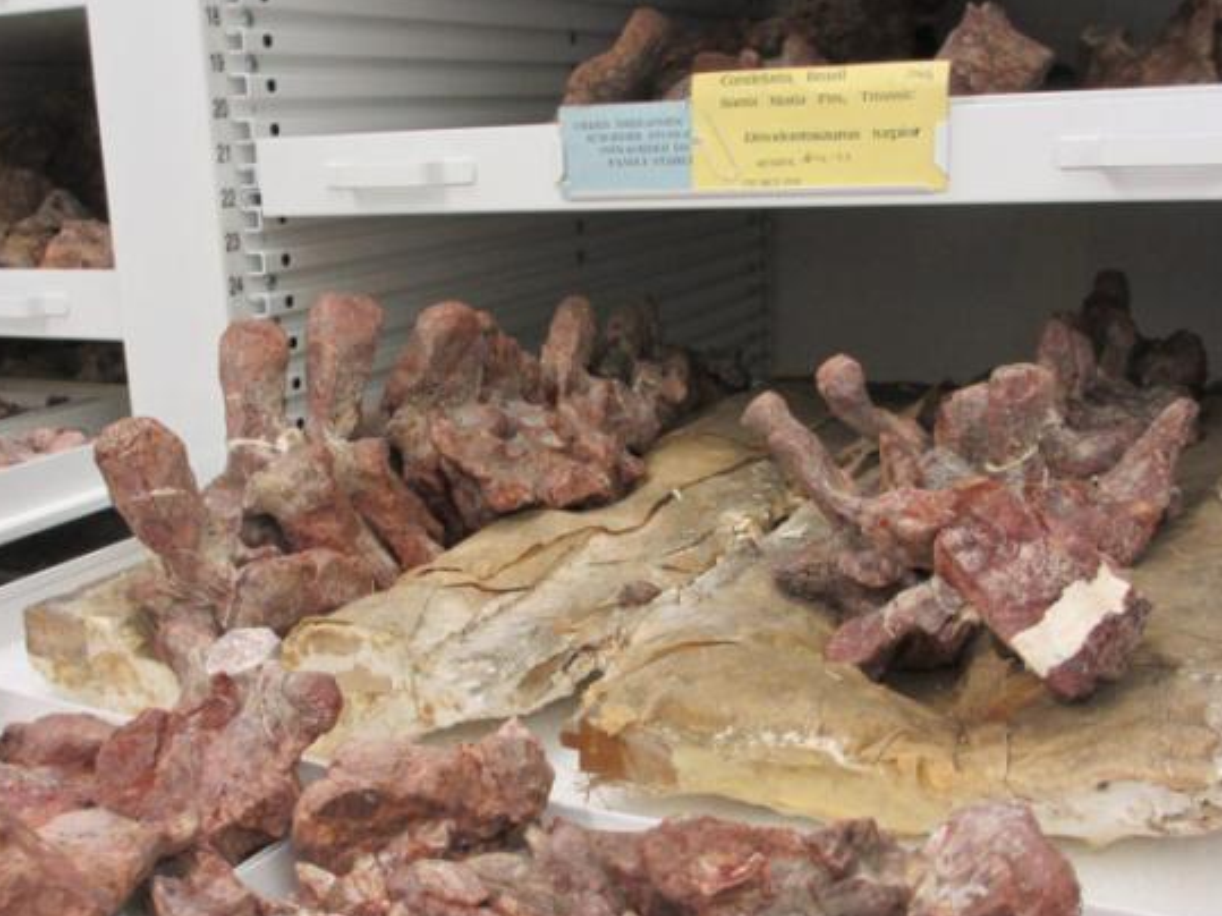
| camera range to the yellow specimen label at (821, 128) | 1.26 m |
| camera range to the drawer handle at (1175, 150) | 1.18 m |
| camera range to the white tray at (982, 157) | 1.23 m |
| the yellow specimen label at (821, 128) end-to-end length | 0.14 m |
| the drawer handle at (1175, 150) → the yellow specimen label at (821, 128) length | 0.19 m |
